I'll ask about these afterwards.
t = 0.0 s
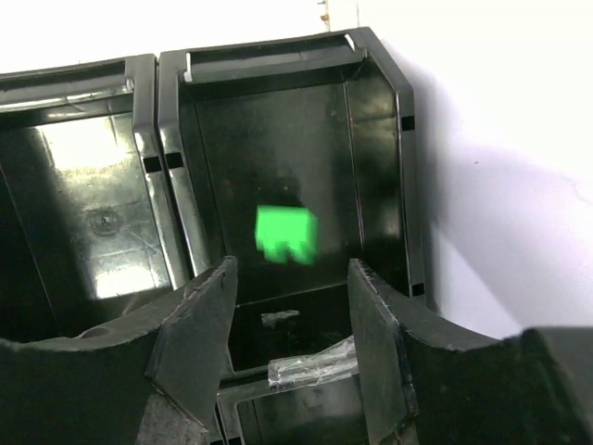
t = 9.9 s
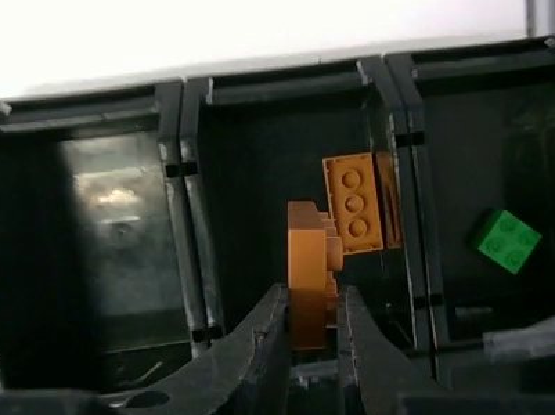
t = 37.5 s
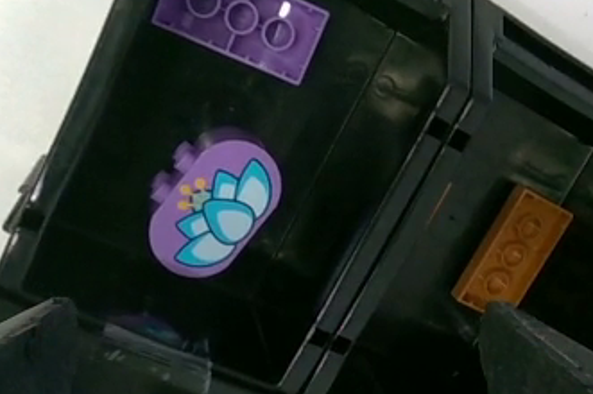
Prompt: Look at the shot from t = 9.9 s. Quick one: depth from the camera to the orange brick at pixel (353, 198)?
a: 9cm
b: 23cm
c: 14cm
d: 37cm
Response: d: 37cm

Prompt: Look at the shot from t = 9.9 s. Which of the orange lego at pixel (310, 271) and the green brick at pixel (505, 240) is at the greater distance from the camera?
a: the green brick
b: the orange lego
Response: a: the green brick

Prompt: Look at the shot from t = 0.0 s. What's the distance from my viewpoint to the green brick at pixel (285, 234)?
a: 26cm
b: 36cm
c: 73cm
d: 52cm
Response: a: 26cm

